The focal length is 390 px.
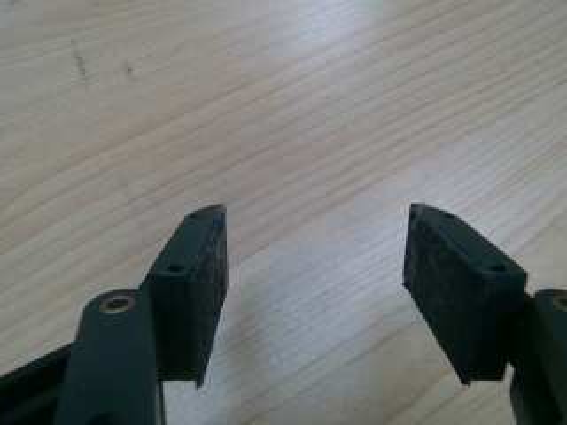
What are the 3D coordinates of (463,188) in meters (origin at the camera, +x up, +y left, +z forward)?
(0.009, -0.069, 0.148)

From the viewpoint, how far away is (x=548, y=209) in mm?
143

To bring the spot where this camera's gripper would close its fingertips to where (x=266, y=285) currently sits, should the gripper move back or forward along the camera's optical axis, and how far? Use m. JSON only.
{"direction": "forward", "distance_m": 0.019}

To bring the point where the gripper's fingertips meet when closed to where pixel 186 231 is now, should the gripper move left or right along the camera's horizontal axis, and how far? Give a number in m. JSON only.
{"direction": "left", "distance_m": 0.030}

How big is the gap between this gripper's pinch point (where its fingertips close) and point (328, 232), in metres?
0.03

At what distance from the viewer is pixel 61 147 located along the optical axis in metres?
0.17

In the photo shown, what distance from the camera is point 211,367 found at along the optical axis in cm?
12.1

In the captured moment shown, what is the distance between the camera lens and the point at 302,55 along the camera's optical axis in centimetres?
18.6

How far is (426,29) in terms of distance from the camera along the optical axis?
19.2cm

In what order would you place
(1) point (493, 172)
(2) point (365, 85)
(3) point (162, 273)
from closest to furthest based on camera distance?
(3) point (162, 273) → (1) point (493, 172) → (2) point (365, 85)

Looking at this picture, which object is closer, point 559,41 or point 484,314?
point 484,314

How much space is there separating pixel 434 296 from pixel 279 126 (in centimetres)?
10.3

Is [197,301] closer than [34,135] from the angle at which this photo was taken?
Yes

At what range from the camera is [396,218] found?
143 millimetres

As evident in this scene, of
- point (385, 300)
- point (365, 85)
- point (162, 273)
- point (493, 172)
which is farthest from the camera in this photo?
point (365, 85)

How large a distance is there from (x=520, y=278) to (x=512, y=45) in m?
0.16

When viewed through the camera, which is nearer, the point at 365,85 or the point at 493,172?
the point at 493,172

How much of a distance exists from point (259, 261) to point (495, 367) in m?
0.08

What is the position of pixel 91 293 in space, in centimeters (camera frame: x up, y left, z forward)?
(-2.8, 6.8, 13.4)

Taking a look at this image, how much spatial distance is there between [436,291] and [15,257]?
0.478ft

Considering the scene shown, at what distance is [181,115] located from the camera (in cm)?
17.1

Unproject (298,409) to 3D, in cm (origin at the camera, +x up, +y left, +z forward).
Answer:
(-5.9, -0.4, 11.5)

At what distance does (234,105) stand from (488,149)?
0.11 meters

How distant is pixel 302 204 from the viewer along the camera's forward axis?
14.8 centimetres

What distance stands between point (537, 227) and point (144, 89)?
0.572 feet

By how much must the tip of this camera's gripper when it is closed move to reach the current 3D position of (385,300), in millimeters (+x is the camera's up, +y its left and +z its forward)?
(-22, -26, 16)

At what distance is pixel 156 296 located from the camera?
71 mm
